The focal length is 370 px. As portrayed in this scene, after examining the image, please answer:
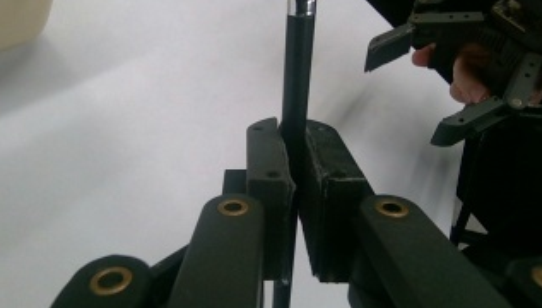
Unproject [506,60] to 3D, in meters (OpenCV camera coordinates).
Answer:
(0.159, -0.063, 0.257)

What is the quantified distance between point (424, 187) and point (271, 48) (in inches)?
7.13

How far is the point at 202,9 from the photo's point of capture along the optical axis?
0.280 meters

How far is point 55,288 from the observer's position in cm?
14.2

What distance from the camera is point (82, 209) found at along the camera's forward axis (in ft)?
0.531

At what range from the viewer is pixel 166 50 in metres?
0.237

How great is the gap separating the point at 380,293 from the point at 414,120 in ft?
1.121

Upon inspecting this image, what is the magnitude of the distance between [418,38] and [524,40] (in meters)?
0.064

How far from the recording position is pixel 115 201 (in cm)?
17.2

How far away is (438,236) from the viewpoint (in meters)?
0.067

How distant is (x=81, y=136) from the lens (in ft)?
0.580

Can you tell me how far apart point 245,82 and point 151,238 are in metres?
0.136

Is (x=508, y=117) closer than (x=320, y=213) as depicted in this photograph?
No

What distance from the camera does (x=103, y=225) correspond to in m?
0.164

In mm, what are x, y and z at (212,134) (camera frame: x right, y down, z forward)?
(-36, -12, 226)

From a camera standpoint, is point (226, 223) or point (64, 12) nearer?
point (226, 223)

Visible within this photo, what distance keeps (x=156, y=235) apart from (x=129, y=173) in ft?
0.111

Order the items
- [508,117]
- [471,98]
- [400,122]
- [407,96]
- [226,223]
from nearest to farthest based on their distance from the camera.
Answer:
[226,223], [508,117], [471,98], [400,122], [407,96]

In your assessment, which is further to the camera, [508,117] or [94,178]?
[508,117]

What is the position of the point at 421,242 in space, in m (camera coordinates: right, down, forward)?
(0.026, 0.015, 0.065)

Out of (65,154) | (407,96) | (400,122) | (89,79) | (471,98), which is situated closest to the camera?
(65,154)

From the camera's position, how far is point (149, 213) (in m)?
0.179

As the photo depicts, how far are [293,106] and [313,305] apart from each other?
15.1 cm
